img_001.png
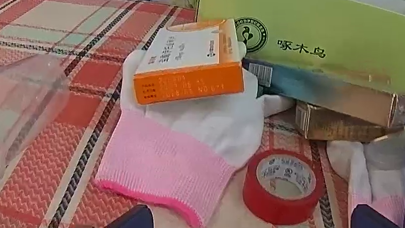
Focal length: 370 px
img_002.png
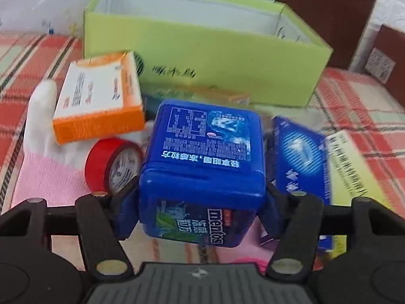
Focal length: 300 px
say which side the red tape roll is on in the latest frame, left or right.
Left.
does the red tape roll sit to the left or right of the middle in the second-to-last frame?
Right.
